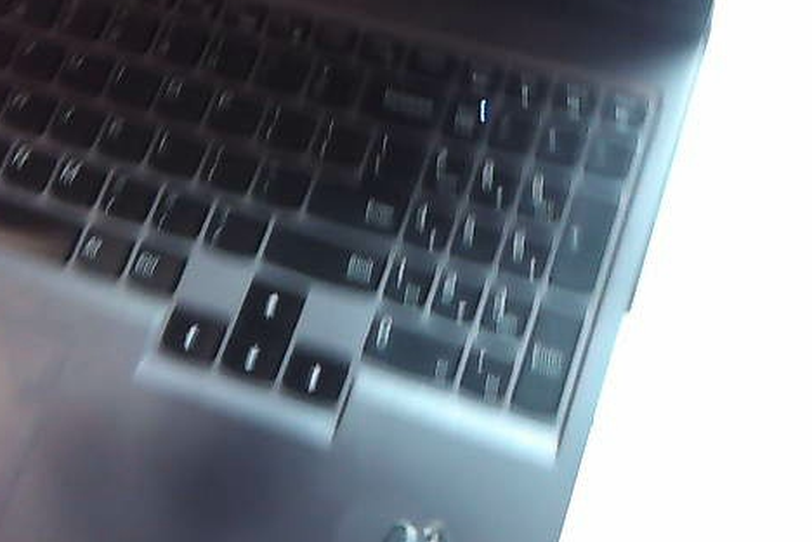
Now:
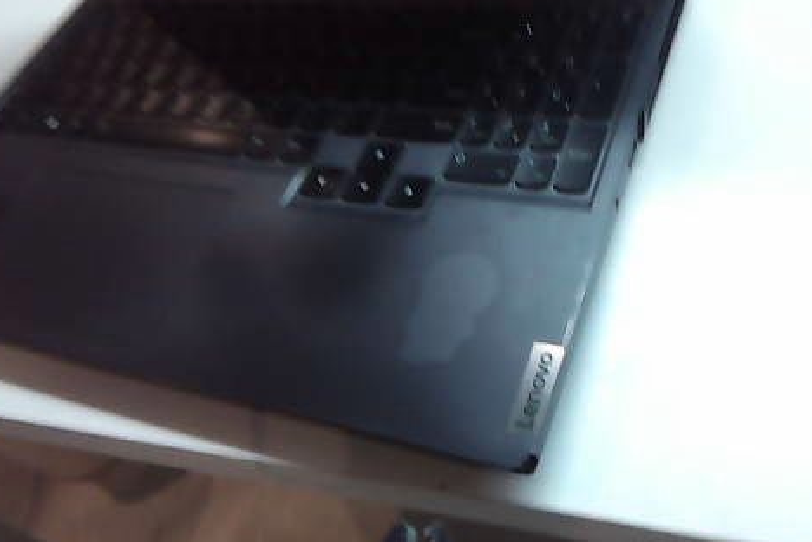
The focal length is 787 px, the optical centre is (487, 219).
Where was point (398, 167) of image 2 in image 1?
[299, 329]
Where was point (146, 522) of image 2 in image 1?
hidden
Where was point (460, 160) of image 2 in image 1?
[385, 334]
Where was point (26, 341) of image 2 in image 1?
out of view
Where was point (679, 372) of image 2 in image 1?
out of view
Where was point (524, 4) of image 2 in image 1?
[477, 51]
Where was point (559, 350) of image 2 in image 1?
out of view
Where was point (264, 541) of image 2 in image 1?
hidden
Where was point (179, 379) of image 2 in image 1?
out of view
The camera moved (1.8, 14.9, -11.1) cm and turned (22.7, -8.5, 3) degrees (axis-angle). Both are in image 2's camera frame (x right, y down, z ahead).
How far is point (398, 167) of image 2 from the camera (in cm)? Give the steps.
In image 1: (299, 329)
Lens distortion: small
Corrected for the turn = (299, 329) rotated by (-22.7, 8.5, -3) degrees = (417, 686)
Parallax in y = 686 - 167 = 519 px
Pixels from centre = 686 - 219 = 467 px
Depth = (focal length * move down - pixels from centre * move ahead) / parallax = (787 * 14.9 - 467 * (-11.1)) / 519 = (11726.3 - (-5183.7)) / 519 = 16910 / 519 = 32.6 cm
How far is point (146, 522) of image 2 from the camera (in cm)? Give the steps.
In image 1: hidden, so can't triangulate
Depth by eye: about 113.9 cm
